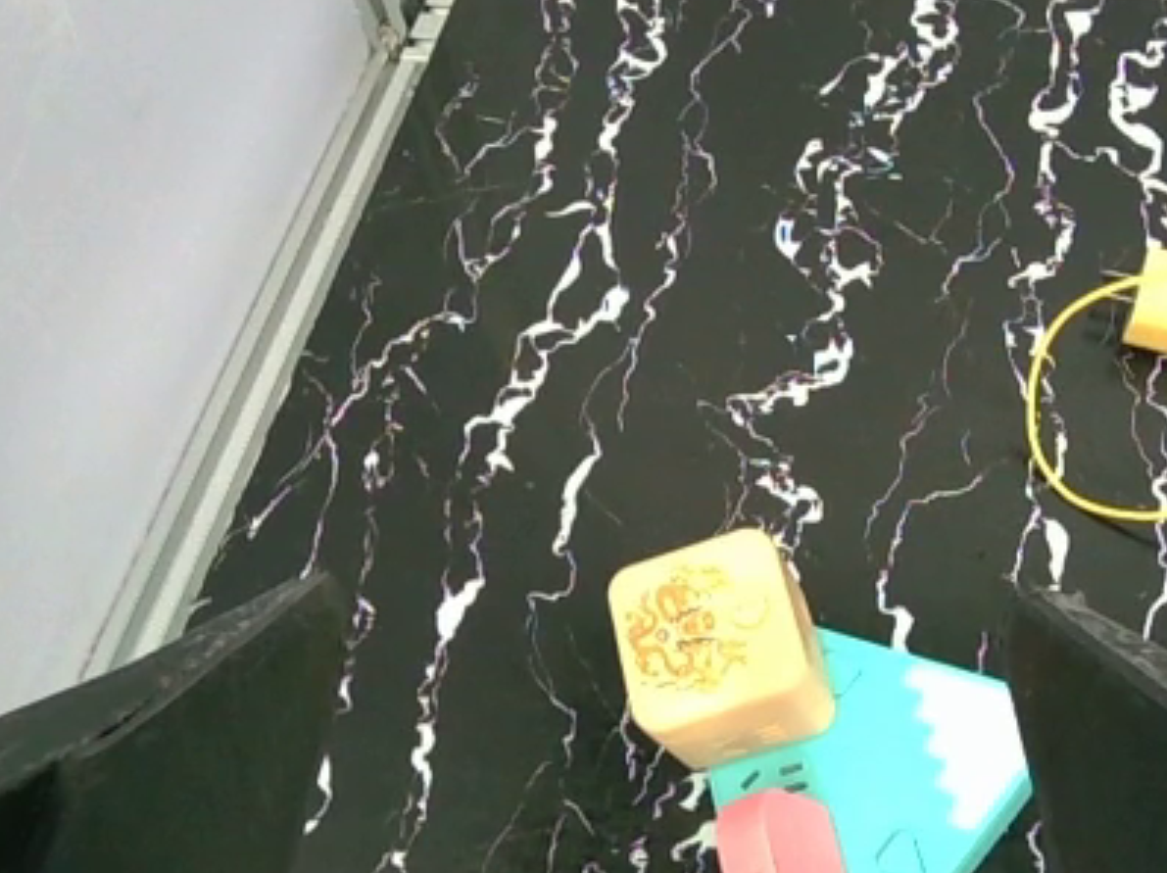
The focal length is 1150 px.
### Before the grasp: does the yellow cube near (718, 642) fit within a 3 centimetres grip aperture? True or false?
false

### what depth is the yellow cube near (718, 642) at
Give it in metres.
0.351

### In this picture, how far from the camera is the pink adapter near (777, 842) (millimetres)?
325

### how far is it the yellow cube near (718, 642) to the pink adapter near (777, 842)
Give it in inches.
2.4

